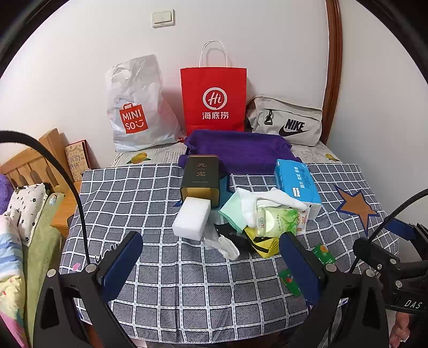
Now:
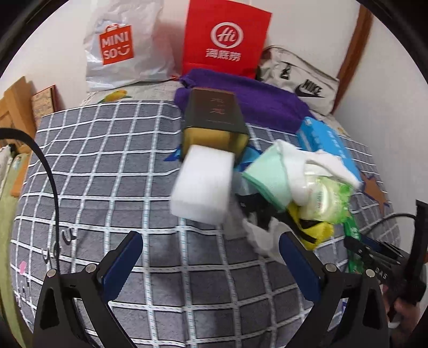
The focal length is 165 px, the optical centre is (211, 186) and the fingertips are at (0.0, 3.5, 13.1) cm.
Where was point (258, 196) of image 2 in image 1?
[228, 224]
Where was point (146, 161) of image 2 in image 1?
[162, 206]
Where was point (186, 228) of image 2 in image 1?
[182, 242]
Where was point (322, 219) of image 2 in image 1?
[270, 235]
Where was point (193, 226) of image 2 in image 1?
[186, 241]
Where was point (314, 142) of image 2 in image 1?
[280, 179]
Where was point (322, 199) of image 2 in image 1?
[265, 222]
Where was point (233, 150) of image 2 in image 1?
[212, 198]
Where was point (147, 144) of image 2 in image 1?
[162, 196]
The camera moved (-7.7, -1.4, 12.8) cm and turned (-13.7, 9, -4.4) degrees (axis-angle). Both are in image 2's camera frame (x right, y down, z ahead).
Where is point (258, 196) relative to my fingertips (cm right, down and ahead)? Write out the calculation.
Same point in image 1: (228, 224)
Lens distortion: small
With the camera's turn undone = (228, 224) rotated by (13.7, -9, 4.4) degrees = (200, 184)
Shift in x = 200 - 258 = -58 px
Pixels from centre = 200 - 211 = -11 px
Depth = (focal length * move right - pixels from centre * move ahead) / shift = (165 * (-7.7) - (-11) * 12.8) / (-58) = (-1270.5 - (-140.8)) / (-58) = -1129.7 / (-58) = 19.5 cm
Right of the camera = (x - centre x) * depth / focal length = (258 - 211) * 19.5 / 165 = 5.6 cm
Down from the camera = (y - centre y) * depth / focal length = (196 - 186) * 19.5 / 165 = 1.2 cm
Offset = (right, down, depth) - fingertips = (5.6, 1.2, 19.5) - (0.0, 3.5, 13.1) = (5.6, -2.3, 6.4) cm
Between the fingers? no
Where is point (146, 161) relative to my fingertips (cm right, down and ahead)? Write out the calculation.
Same point in image 1: (162, 206)
Lens distortion: too large to triangulate
Depth by eye: about 20.8 cm
Right of the camera: about -8.7 cm
Down from the camera: about -3.4 cm
Offset = (right, down, depth) - fingertips = (-8.7, -3.4, 20.8) - (0.0, 3.5, 13.1) = (-8.7, -6.9, 7.7) cm
Between the fingers? no
